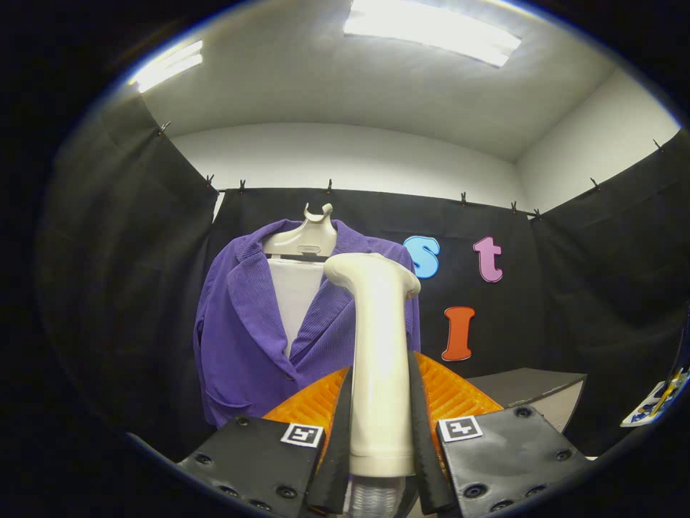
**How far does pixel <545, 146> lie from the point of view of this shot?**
152 cm.

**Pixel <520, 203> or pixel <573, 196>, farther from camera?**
Pixel <520, 203>.

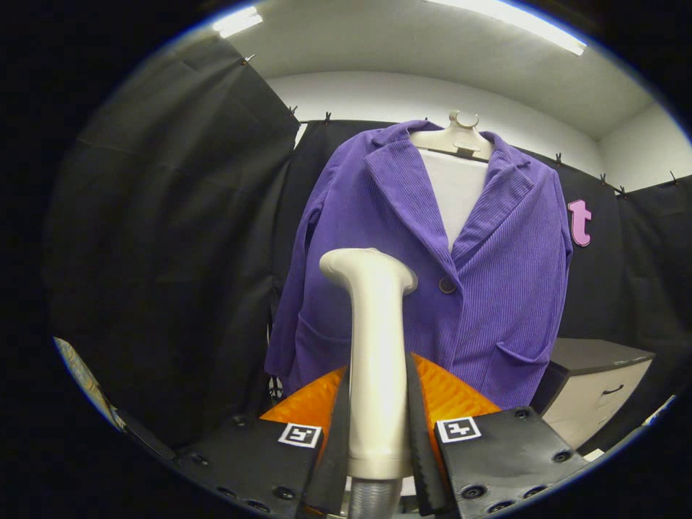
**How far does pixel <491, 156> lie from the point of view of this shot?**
30 cm.

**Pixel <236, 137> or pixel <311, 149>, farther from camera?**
Pixel <311, 149>.

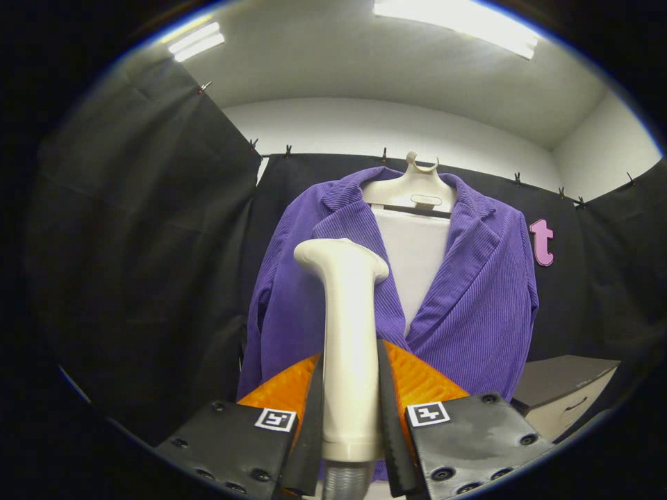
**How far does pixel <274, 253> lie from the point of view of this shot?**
32 cm.

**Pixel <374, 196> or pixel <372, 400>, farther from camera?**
Pixel <374, 196>.

